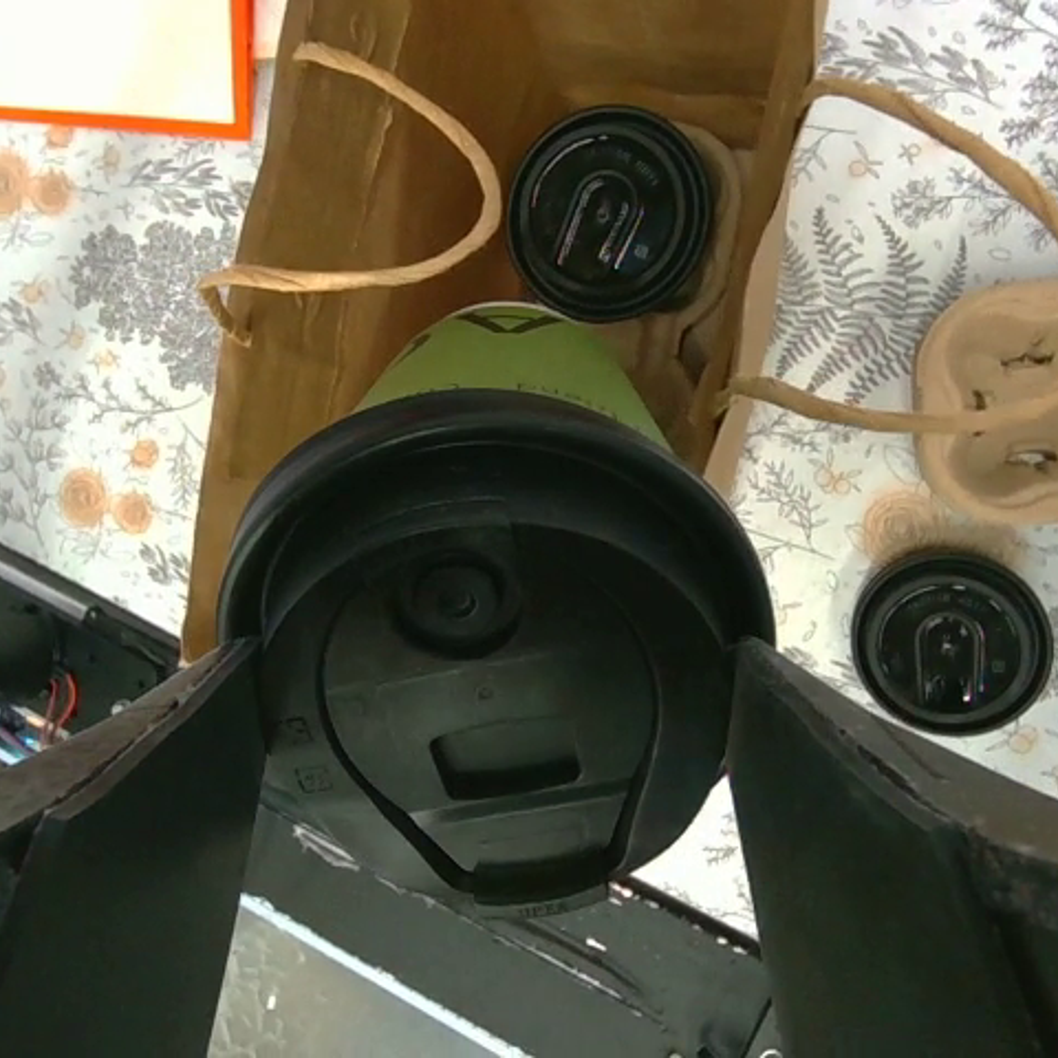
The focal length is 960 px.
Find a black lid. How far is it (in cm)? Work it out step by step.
Position in the image: (611, 188)
Opposite edges: (609, 106), (609, 320)
Size in pixels = 320 − 106 = 214 px
Actual size ≈ 8.7 cm
Distance = focal length × actual size / size in pixels = 960 × 8.7 / 214 = 39.0 cm
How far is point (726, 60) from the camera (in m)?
0.384
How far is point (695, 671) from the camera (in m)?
0.138
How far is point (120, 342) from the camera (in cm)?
62.0
